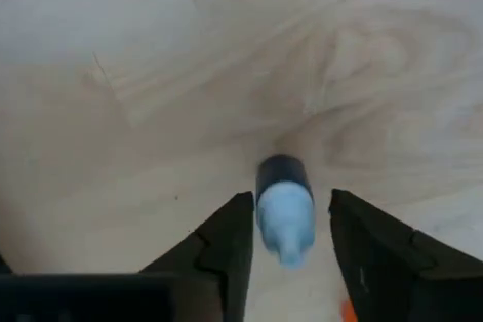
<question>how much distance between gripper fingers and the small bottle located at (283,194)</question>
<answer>2.3 cm</answer>
